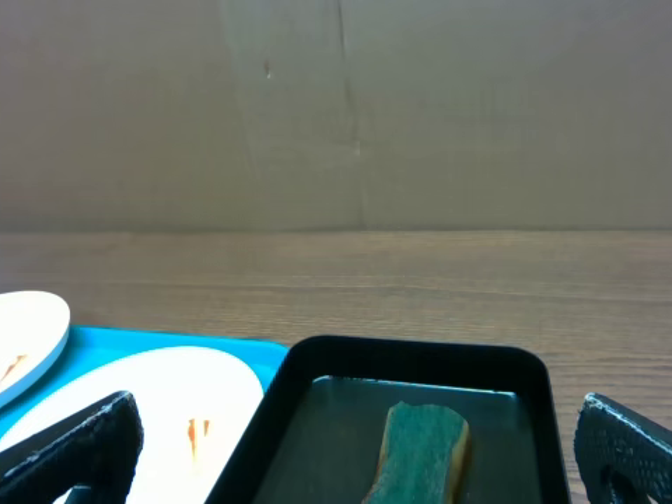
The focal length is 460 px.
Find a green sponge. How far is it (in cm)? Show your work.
Location: (426, 429)
Opposite edges: (381, 448), (460, 470)
Size in the image = √((460 − 381)² + (470 − 448)²) = 82 px
Real size ≈ 4.8 cm
Depth = focal length × real size ÷ size in the image = 460 × 4.8 ÷ 82 = 26.9 cm
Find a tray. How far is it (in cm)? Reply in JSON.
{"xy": [100, 345], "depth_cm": 44.8}
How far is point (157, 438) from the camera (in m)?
0.332
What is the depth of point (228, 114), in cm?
62.2
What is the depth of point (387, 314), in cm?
45.7
